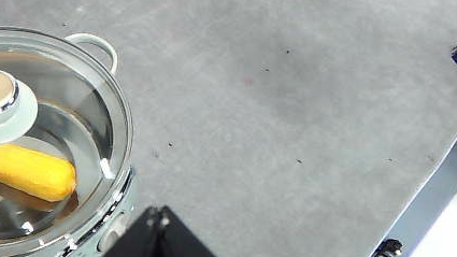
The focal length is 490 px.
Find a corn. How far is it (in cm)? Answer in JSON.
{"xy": [11, 169], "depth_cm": 48.3}
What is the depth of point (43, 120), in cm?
54.8
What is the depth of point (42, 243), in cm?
38.8
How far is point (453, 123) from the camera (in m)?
0.678
